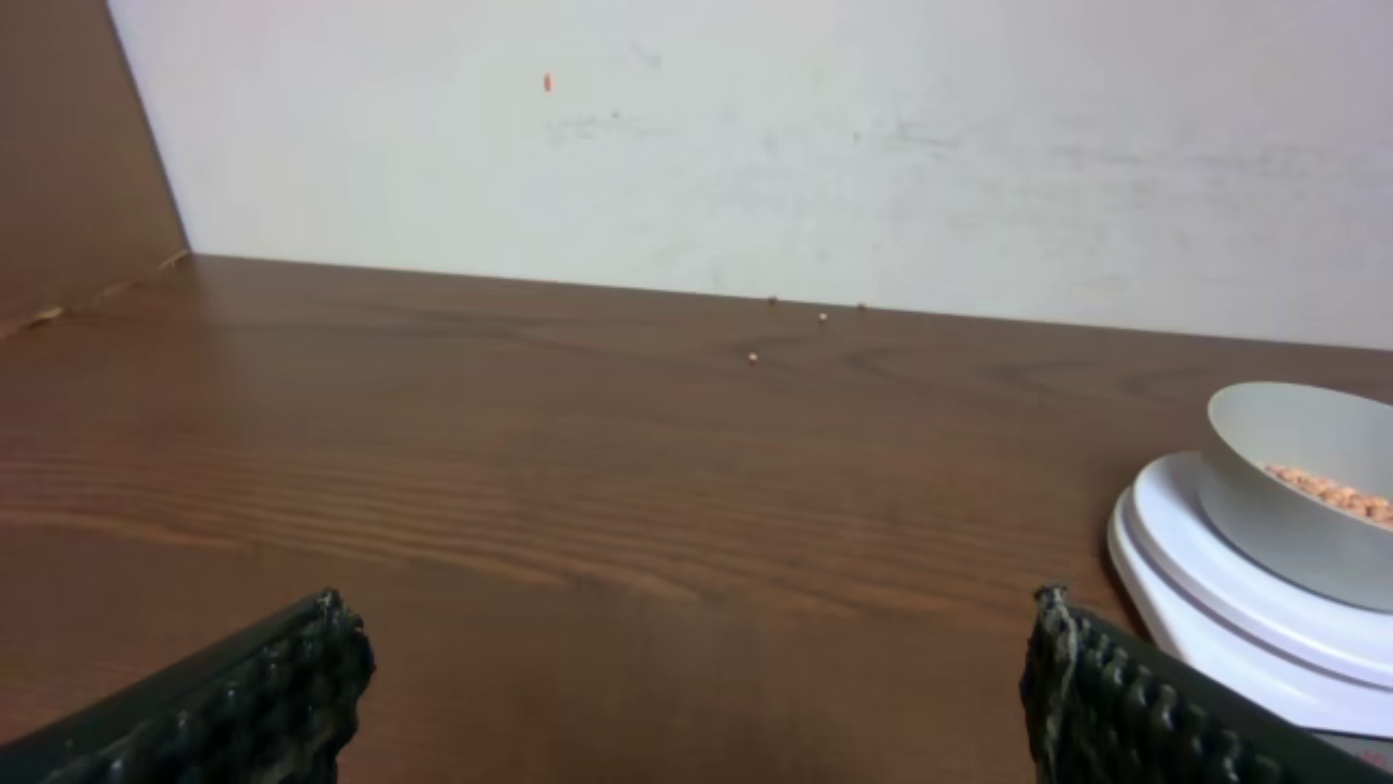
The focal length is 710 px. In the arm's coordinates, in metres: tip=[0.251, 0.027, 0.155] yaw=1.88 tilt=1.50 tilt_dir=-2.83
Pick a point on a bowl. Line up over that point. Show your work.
Bowl: at (1309, 427)
Going straight down, the gripper lands: below the image
Offset right in the image: about 0.299 m
Offset up in the image: about 0.223 m
Image right, in the arm's axes = (cos(yaw), sin(yaw)) = (cos(1.88), sin(1.88)) = (-0.304, 0.953)
Image up, in the arm's axes = (-sin(yaw), cos(yaw)) = (-0.953, -0.304)
Move = offset right * image right + offset up * image up = 0.299 * (-0.304, 0.953) + 0.223 * (-0.953, -0.304) = (-0.303, 0.217) m
Target = tip + move = (0.251, 0.027) + (-0.303, 0.217) = (-0.052, 0.244) m
Length of the move = sqrt((-0.303)^2 + 0.217^2) = 0.373 m
Lined up to begin with (within 0.02 m)? 0.373 >= 0.02, so no
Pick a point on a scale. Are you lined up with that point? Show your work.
Scale: at (1285, 643)
Going straight down, the gripper lands: below the image
Offset right in the image: about 0.231 m
Offset up in the image: about 0.121 m
Image right, in the arm's axes = (cos(yaw), sin(yaw)) = (cos(1.88), sin(1.88)) = (-0.304, 0.953)
Image up, in the arm's axes = (-sin(yaw), cos(yaw)) = (-0.953, -0.304)
Move = offset right * image right + offset up * image up = 0.231 * (-0.304, 0.953) + 0.121 * (-0.953, -0.304) = (-0.186, 0.183) m
Target = tip + move = (0.251, 0.027) + (-0.186, 0.183) = (0.065, 0.210) m
Length of the move = sqrt((-0.186)^2 + 0.183^2) = 0.261 m
Lined up (within 0.02 m)? 0.261 >= 0.02, so no
